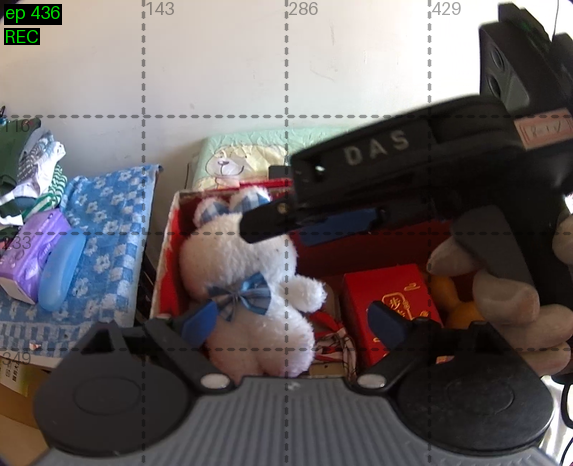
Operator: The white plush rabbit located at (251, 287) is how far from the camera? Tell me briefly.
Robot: It's roughly 15.9 cm from the lens.
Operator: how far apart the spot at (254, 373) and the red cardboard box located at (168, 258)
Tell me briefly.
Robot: About 8.6 cm.
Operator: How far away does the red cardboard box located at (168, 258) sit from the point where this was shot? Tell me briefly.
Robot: Roughly 14.8 cm from the viewpoint.
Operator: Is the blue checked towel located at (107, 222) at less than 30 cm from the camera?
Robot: nope
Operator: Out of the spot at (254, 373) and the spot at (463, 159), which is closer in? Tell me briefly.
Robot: That would be the spot at (463, 159).
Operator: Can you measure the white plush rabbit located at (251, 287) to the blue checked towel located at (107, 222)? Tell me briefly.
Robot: I'd say 35.1 cm.
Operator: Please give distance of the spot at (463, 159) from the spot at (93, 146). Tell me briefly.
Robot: Around 69.5 cm.
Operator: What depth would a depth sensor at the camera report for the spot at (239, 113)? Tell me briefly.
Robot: I'd estimate 51.9 cm.
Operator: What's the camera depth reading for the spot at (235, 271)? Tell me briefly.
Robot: Estimated at 15.2 cm.
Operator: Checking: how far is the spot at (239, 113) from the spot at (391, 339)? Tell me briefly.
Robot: Close to 54.2 cm.
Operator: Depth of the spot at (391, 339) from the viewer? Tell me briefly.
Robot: Close to 10.5 cm.
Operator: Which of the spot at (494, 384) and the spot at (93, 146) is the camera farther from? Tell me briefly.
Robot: The spot at (93, 146), it's more distant.
